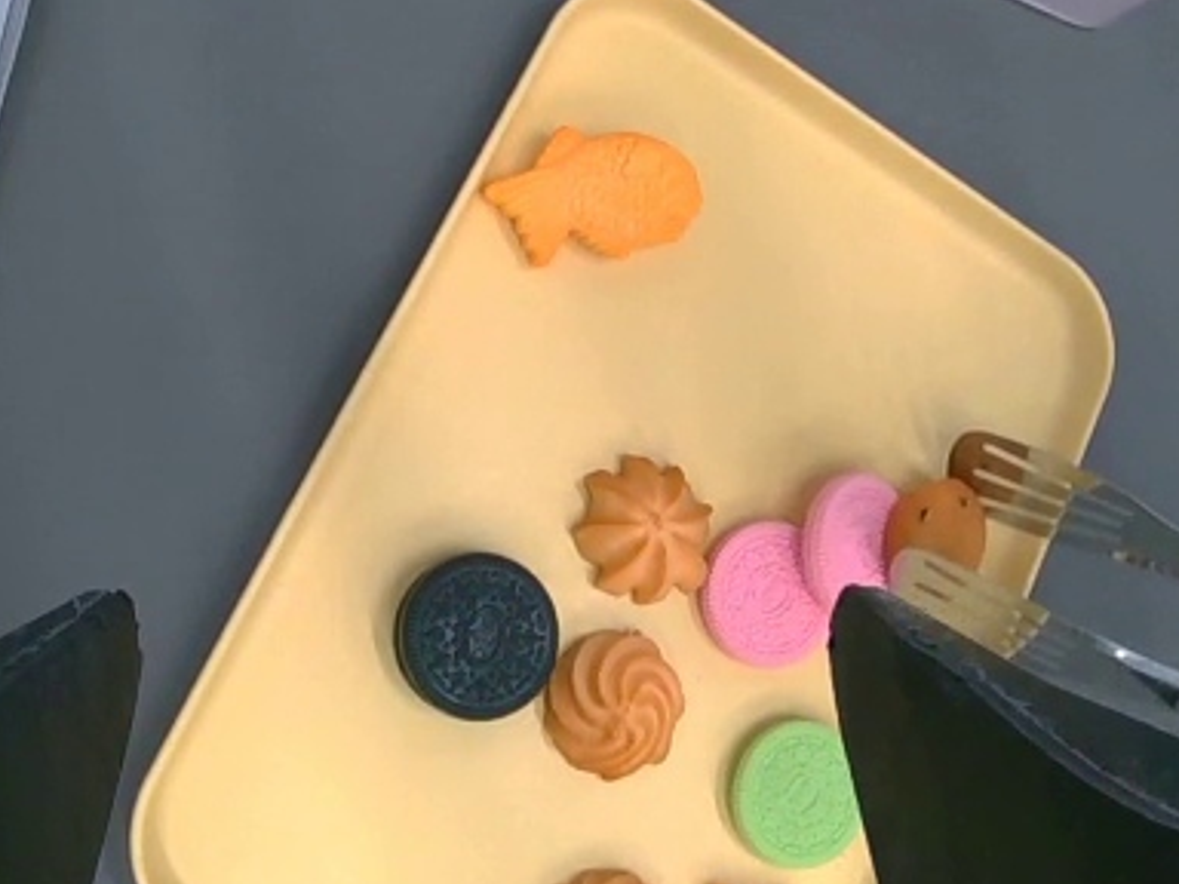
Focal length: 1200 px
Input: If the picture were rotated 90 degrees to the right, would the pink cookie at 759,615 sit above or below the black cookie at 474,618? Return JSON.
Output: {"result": "below"}
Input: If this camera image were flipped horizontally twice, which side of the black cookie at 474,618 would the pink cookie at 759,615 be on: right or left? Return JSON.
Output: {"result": "right"}
